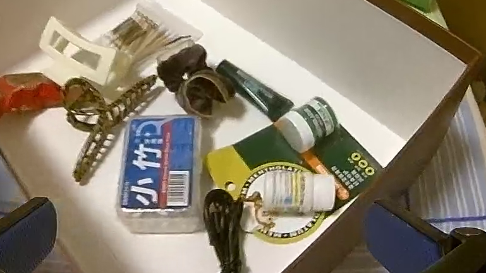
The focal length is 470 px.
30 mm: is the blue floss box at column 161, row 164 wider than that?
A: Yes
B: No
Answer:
A
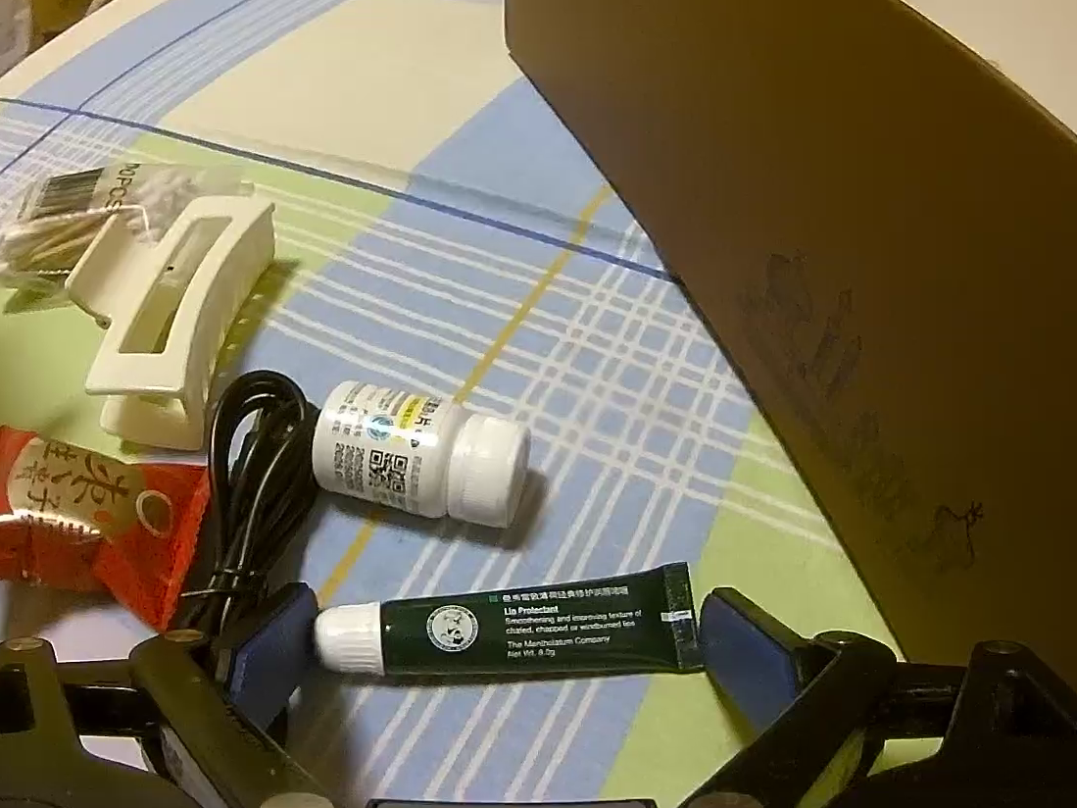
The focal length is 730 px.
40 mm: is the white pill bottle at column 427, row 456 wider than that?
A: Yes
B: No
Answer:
B
